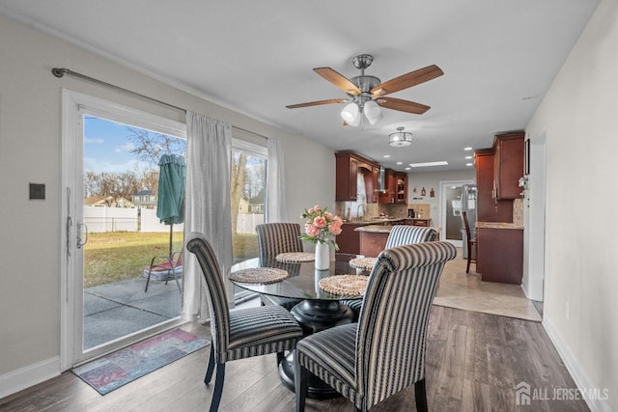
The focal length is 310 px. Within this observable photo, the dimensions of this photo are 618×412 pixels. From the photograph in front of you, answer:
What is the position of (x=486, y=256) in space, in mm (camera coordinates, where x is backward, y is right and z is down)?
(-4855, 2754, 780)

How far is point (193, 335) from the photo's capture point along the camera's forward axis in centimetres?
290

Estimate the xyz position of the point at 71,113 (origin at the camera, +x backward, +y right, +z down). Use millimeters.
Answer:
(-2248, -1706, -667)

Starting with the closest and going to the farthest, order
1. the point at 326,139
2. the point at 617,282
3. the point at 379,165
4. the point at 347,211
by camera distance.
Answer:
the point at 617,282 < the point at 326,139 < the point at 347,211 < the point at 379,165

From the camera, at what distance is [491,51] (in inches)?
91.2

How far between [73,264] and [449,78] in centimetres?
342

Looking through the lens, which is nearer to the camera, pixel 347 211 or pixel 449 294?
pixel 449 294

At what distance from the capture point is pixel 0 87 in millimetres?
1909

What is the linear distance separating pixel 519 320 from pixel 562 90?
2.27 m

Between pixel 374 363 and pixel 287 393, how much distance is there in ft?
3.11

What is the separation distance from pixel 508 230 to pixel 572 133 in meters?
2.70

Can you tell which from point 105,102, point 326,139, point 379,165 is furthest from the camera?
point 379,165

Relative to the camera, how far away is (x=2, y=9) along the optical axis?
188cm

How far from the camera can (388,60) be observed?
96.3 inches

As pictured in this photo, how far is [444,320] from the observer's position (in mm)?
3275

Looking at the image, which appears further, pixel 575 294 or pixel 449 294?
pixel 449 294

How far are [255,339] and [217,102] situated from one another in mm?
2622

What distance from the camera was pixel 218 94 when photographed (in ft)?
10.7

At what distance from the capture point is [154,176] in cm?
302

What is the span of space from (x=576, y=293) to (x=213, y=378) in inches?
103

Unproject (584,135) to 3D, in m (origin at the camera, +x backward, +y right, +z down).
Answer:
(-2.07, 1.82, -0.47)

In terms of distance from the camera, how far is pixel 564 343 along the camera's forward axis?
2.46 metres
